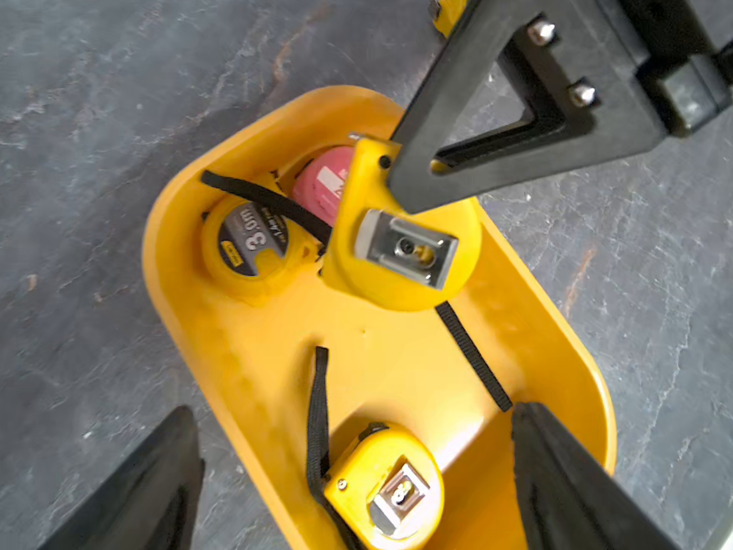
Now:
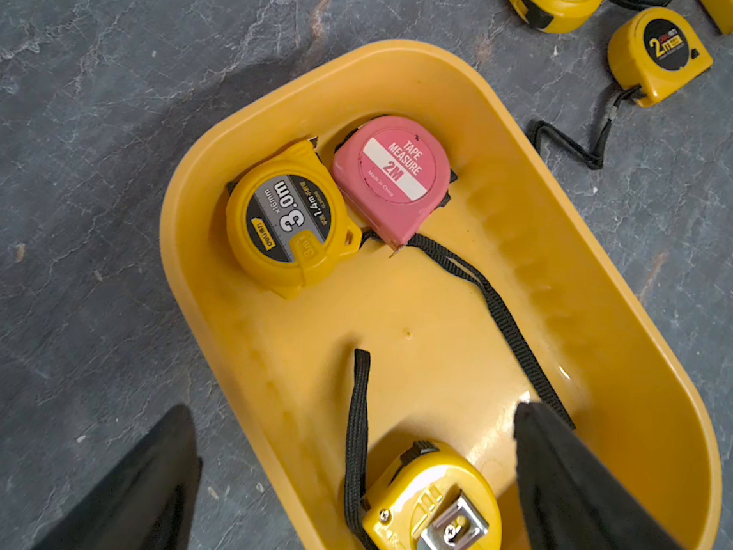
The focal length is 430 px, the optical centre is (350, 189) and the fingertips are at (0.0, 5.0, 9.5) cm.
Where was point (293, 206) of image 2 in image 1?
[256, 228]
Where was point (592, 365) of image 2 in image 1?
[524, 350]
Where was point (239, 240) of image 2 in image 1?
[213, 260]
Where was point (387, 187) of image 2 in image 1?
[337, 207]
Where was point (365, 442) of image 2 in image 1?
[326, 425]
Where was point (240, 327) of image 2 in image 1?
[217, 334]
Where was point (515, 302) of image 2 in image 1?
[456, 299]
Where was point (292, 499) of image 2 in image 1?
[260, 475]
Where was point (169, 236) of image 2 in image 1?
[150, 259]
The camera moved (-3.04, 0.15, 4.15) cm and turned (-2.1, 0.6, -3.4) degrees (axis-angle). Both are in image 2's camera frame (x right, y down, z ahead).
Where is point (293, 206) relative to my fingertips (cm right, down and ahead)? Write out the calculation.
In image 1: (256, 228)
Lens distortion: small
With the camera's turn undone = (256, 228) rotated by (2.1, -0.6, 3.4) degrees = (250, 206)
Parallax in x = 250 − 293 = -43 px
Pixels from centre = 250 − 350 = -100 px
Depth = (focal length × move right − pixels from centre × move ahead) ÷ parallax = (430 × (-3.04) − (-100) × 4.15) ÷ (-43) = (-1307.2 − (-415)) ÷ (-43) = -892.2 ÷ (-43) = 20.7 cm
Right of the camera = (x − centre x) × depth ÷ focal length = (293 − 350) × 20.7 ÷ 430 = -2.7 cm
Down from the camera = (y − centre y) × depth ÷ focal length = (206 − 189) × 20.7 ÷ 430 = 0.8 cm
Offset = (right, down, depth) − fingertips = (-2.7, 0.8, 20.7) − (0.0, 5.0, 9.5) = (-2.7, -4.2, 11.2) cm
If I closed now, would that point be between the fingertips? no
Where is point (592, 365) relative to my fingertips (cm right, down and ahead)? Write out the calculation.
In image 1: (524, 350)
Lens distortion: small
With the camera's turn undone = (524, 350) rotated by (2.1, -0.6, 3.4) degrees = (507, 341)
Parallax in x = 507 − 592 = -85 px
Pixels from centre = 507 − 350 = 157 px
Depth = (focal length × move right − pixels from centre × move ahead) ÷ parallax = (430 × (-3.04) − 157 × 4.15) ÷ (-85) = (-1307.2 − 651.55) ÷ (-85) = -1958.75 ÷ (-85) = 23.0 cm
Right of the camera ≈ 12.9 cm
Down from the camera ≈ 8.9 cm
Offset = (right, down, depth) − fingertips = (12.9, 8.9, 23.0) − (0.0, 5.0, 9.5) = (12.9, 3.9, 13.5) cm
If I closed now, would that point be between the fingertips? no
